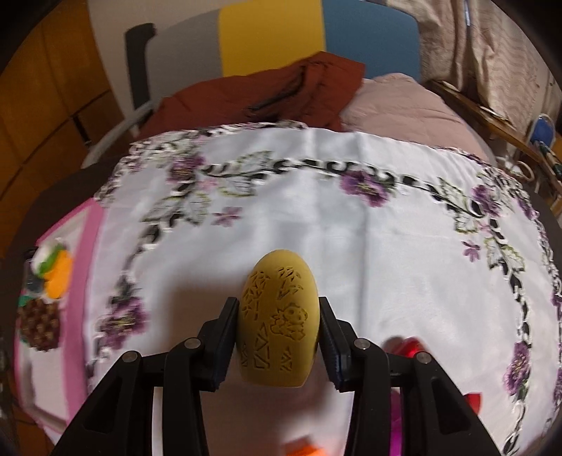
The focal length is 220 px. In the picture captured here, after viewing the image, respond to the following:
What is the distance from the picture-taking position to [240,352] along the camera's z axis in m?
0.09

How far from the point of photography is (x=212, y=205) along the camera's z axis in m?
0.21

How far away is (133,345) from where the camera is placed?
0.14 metres

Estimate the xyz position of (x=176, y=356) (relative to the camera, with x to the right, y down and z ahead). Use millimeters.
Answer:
(-37, 42, 67)

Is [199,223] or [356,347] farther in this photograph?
[199,223]

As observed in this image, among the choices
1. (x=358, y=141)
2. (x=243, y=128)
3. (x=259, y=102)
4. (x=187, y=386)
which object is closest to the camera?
(x=187, y=386)

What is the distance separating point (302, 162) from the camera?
0.24m

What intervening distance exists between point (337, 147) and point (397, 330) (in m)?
0.23

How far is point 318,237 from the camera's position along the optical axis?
18.3 centimetres

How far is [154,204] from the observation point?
0.753 feet

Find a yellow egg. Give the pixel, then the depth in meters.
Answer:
[279,321], 0.090 meters

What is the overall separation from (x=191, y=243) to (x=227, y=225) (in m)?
0.04

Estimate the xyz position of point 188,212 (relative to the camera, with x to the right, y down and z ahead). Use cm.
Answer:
(-9.2, -3.4, 21.1)

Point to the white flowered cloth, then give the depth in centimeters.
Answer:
[351,246], 17.5 centimeters

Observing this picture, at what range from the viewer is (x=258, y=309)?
0.311 ft

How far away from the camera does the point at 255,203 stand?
209mm

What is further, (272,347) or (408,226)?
(408,226)

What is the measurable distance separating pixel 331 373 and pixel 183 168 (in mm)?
287

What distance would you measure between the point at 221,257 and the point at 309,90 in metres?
0.44
